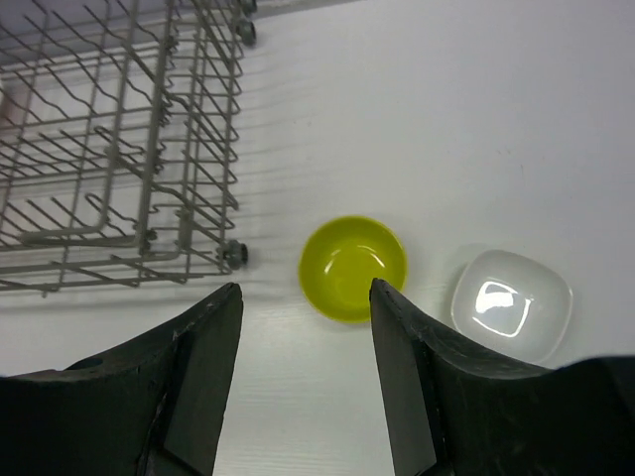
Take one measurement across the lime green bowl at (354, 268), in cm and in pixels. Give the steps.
Physical size: about 11.3 cm
Edges: (311, 303), (391, 230)
Size in the image = sqrt((391 - 311)^2 + (303 - 230)^2) = 108 px
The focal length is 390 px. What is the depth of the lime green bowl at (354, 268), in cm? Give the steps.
Distance from the camera = focal length * physical size / size in the image = 390 * 11.3 / 108 = 40.8 cm
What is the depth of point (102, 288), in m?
0.503
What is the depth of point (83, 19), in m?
0.615
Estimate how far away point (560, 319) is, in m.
0.374
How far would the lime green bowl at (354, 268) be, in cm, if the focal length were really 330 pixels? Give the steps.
Distance from the camera = focal length * physical size / size in the image = 330 * 11.3 / 108 = 34.5 cm
